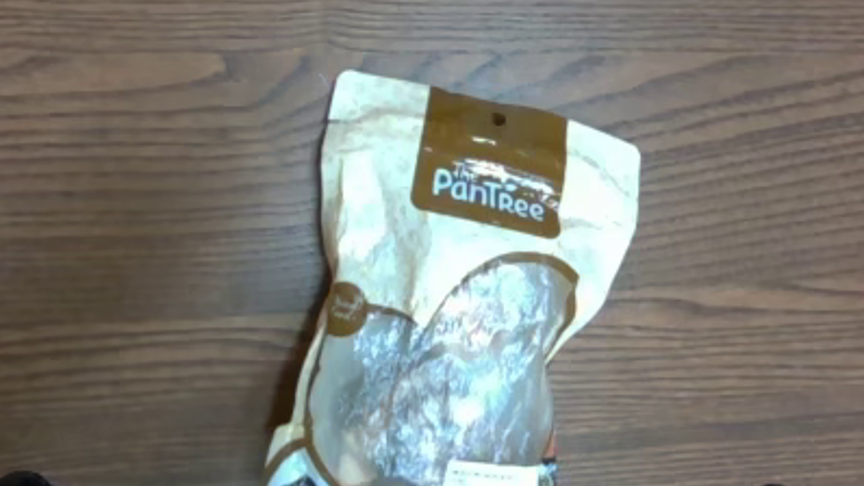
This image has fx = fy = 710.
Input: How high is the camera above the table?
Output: 338mm
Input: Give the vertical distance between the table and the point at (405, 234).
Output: 31mm
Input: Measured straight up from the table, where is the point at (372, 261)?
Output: 30mm
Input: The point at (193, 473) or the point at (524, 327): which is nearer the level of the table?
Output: The point at (193, 473)
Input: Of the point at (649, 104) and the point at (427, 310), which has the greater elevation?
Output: The point at (427, 310)
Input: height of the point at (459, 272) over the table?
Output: 39mm
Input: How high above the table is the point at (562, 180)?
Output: 31mm
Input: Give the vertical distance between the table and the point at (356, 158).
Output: 19mm
